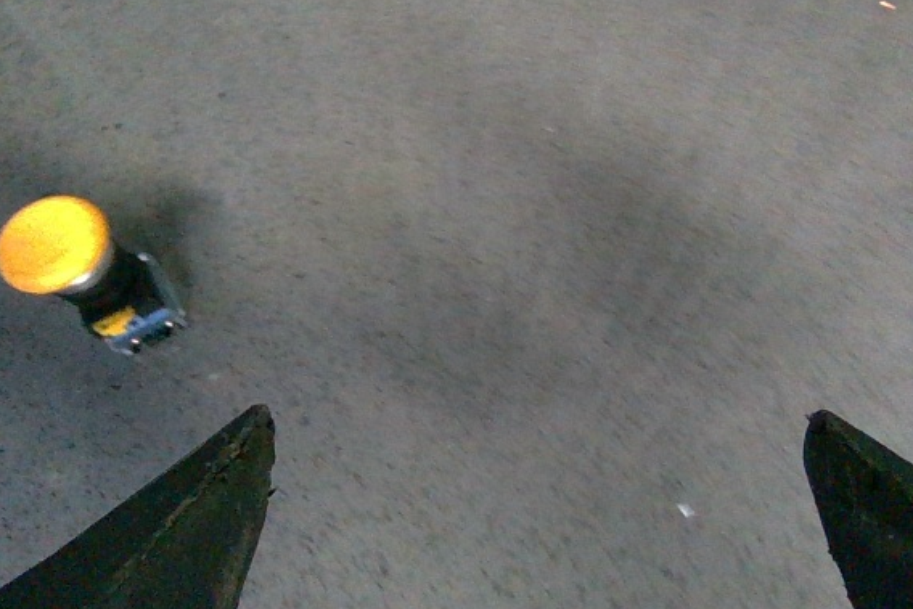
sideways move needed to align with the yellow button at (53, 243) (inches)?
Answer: 6.5 inches left
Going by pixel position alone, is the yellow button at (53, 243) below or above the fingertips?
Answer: above
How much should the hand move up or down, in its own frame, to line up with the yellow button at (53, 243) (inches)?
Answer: 1.2 inches down
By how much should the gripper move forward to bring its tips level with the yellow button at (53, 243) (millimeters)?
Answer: 128 millimeters
